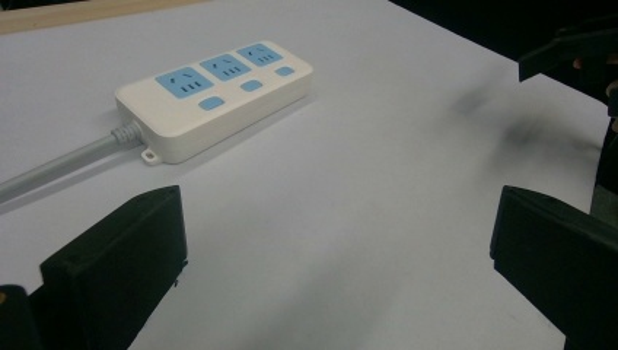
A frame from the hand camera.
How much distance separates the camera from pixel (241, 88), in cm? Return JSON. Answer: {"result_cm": 26.7}
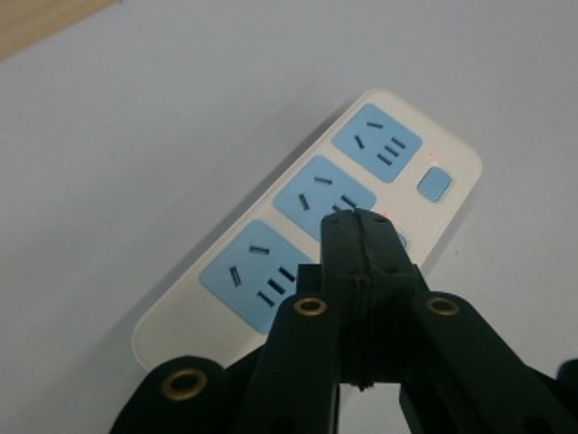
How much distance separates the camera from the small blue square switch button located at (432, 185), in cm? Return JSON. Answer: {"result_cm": 17.9}
